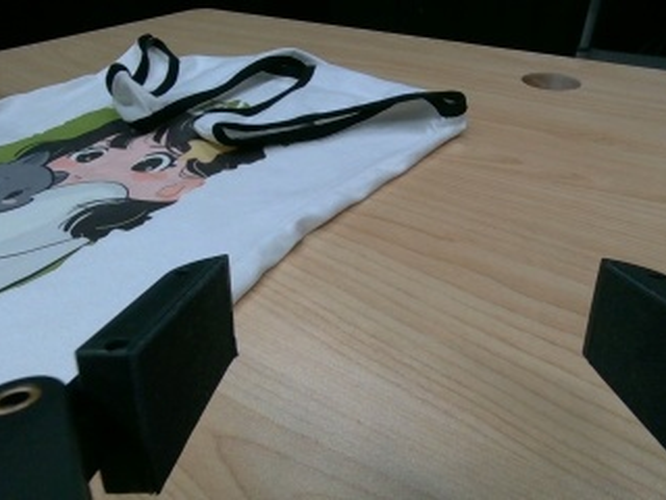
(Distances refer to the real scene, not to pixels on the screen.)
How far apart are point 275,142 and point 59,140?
15.1 centimetres

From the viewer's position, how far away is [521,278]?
18.5cm

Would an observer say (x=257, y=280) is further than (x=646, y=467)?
Yes

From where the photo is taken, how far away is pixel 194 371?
0.082m

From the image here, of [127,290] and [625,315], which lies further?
[127,290]

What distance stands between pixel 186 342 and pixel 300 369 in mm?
82

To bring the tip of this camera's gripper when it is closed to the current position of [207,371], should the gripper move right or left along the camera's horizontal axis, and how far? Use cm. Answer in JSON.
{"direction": "left", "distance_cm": 4.1}

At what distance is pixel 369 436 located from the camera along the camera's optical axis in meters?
0.135

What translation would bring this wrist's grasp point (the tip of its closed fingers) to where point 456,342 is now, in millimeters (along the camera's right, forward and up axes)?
(27, 50, -27)

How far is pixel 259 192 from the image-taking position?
0.812 feet

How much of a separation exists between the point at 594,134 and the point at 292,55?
0.839 ft

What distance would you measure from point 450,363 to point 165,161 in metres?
0.215

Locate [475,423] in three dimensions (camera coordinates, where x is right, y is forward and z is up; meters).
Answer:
(0.044, 0.135, -0.053)

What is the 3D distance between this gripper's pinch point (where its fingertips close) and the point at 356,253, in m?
0.094

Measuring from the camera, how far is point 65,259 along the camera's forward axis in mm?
212

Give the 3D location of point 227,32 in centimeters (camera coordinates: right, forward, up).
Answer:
(-12.9, 56.9, 27.0)

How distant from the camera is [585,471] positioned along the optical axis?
4.76 inches

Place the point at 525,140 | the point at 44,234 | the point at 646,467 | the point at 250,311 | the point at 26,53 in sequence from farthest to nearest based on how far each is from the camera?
the point at 26,53
the point at 525,140
the point at 44,234
the point at 250,311
the point at 646,467

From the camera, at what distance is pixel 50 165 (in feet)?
0.948

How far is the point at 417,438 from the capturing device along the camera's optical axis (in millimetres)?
133

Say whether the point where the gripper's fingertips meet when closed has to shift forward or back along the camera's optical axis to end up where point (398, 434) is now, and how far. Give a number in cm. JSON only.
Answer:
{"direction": "forward", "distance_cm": 2.3}

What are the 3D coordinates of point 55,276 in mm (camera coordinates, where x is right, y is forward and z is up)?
(-119, 202, -11)

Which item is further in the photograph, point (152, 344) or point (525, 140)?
point (525, 140)

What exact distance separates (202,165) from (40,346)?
139 millimetres

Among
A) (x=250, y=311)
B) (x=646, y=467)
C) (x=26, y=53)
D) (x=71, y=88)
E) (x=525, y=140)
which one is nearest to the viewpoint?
(x=646, y=467)

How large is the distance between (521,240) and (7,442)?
0.649 ft

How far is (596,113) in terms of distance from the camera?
320mm
